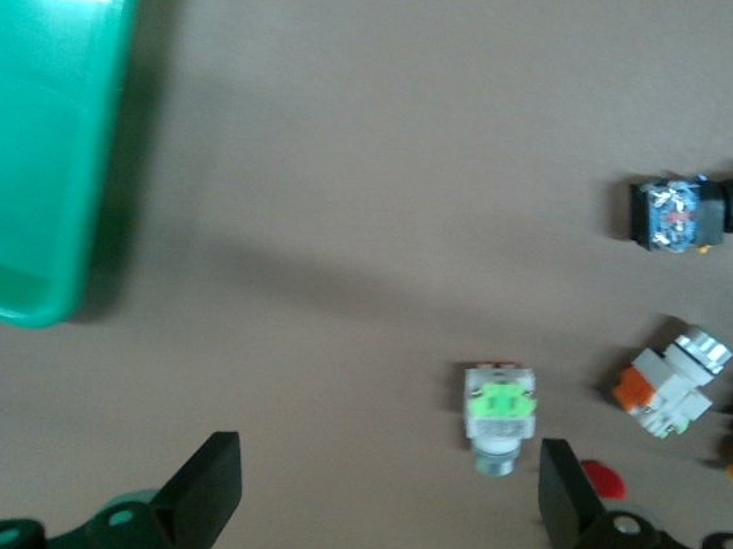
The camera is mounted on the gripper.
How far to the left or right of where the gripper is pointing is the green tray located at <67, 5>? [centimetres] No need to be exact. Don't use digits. Left by seventeen centimetres.
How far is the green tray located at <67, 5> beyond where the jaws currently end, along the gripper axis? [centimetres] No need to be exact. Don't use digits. Eleven centimetres.
